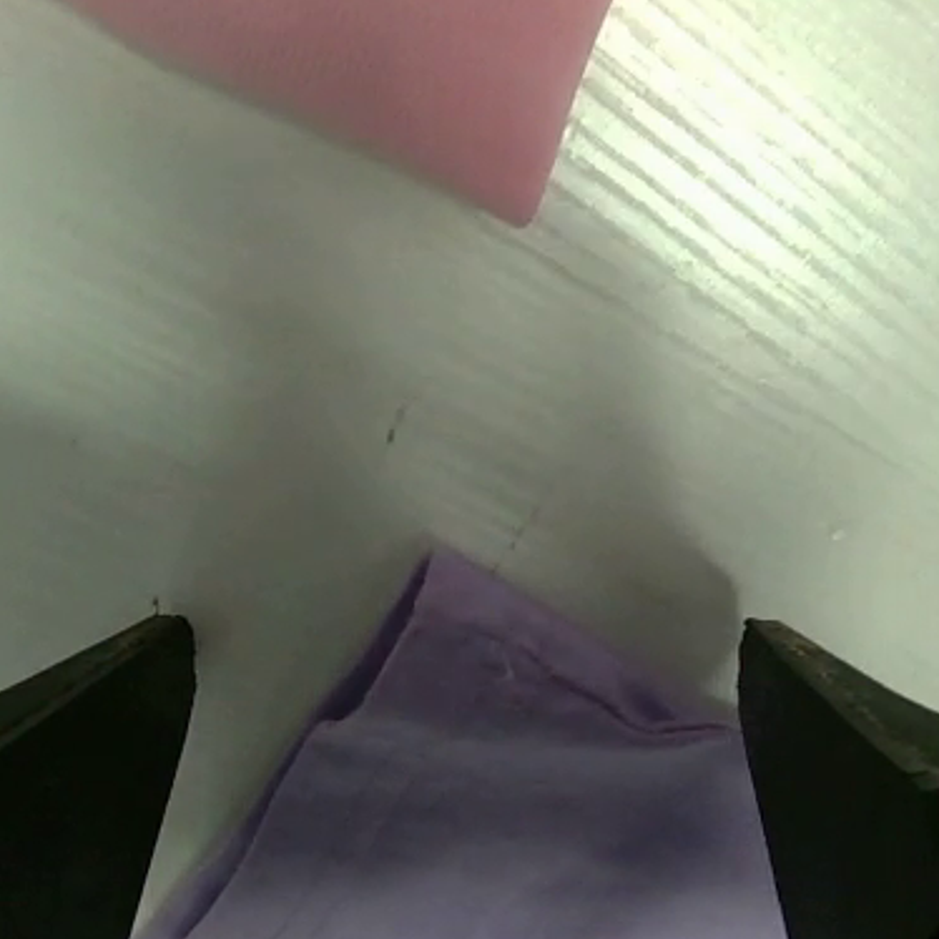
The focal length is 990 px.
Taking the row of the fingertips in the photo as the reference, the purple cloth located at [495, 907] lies below it.
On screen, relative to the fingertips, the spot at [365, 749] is lower.
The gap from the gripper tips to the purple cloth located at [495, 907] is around 56mm.
